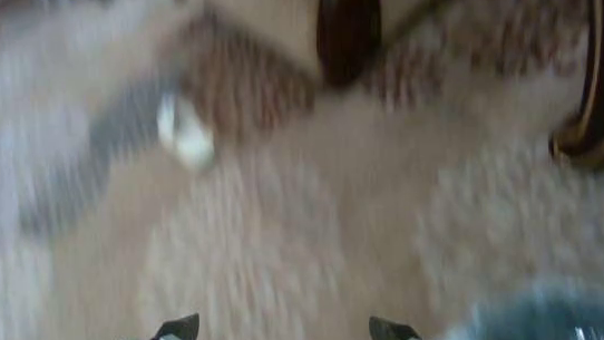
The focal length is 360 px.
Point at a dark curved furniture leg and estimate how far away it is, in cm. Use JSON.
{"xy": [348, 6], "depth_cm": 89.8}
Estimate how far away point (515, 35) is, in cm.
96.9
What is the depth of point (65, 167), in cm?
121.6
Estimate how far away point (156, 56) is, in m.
1.54
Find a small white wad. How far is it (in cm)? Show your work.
Position in the image: (185, 137)
Edges: (164, 146), (200, 121)
Span in pixels = √((200 − 164)² + (146 − 121)²) = 44 px
True span ≈ 12.9 cm
Depth = focal length × true span ÷ span in pixels = 360 × 12.9 ÷ 44 = 105.5 cm
